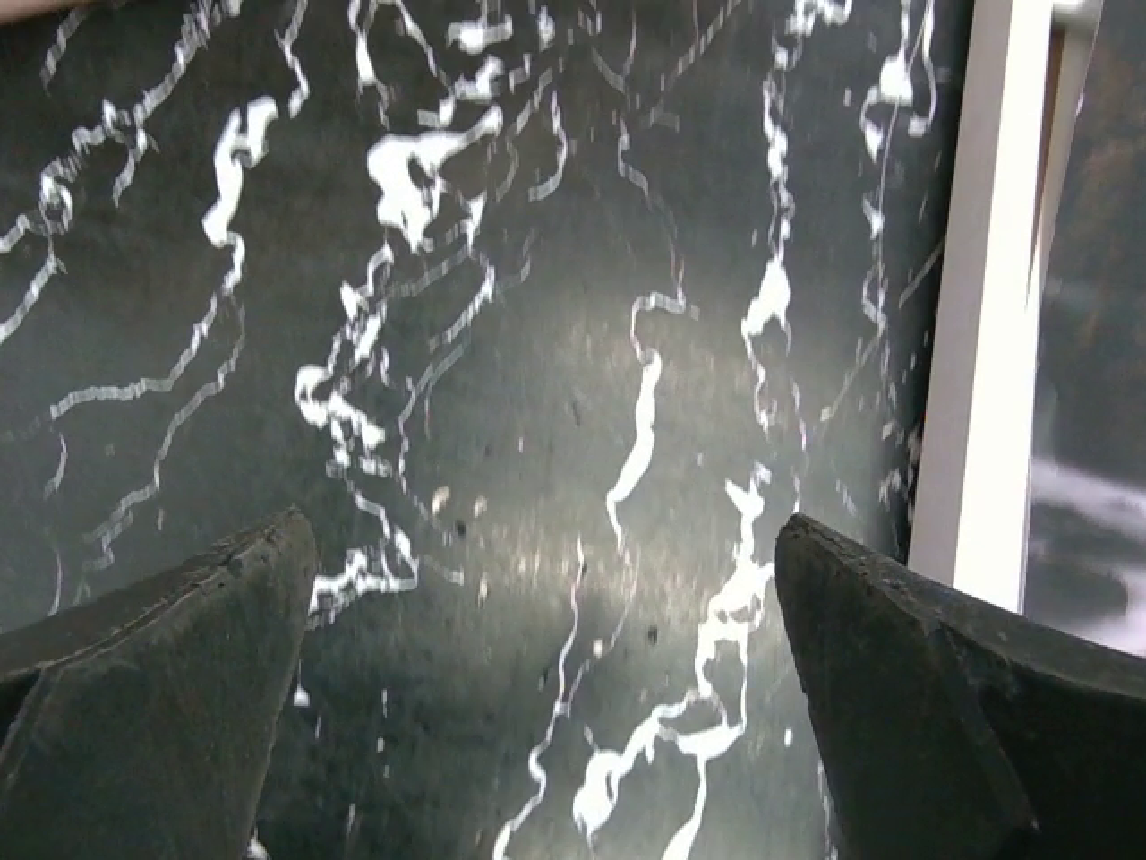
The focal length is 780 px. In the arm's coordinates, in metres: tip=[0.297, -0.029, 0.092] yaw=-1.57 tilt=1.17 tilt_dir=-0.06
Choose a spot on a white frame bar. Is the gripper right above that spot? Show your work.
White frame bar: at (967, 550)
Going straight down, the gripper lands at: (505, 574)
Error right in the image ~ 0.129 m
Error up in the image ~ 0.006 m
Image right, in the arm's axes = (cos(yaw), sin(yaw)) = (cos(-1.57), sin(-1.57)) = (0.001, -1.000)
Image up, in the arm's axes = (-sin(yaw), cos(yaw)) = (1.000, 0.001)
Move = error right * image right + error up * image up = 0.129 * (0.001, -1.000) + 0.006 * (1.000, 0.001) = (0.006, -0.129) m
New position = tip + move = (0.297, -0.029) + (0.006, -0.129) = (0.303, -0.158) m
Distance to move = sqrt(0.006**2 + (-0.129)**2) = 0.129 m
Lined up (within 0.02 m)? 0.129 >= 0.02, so no
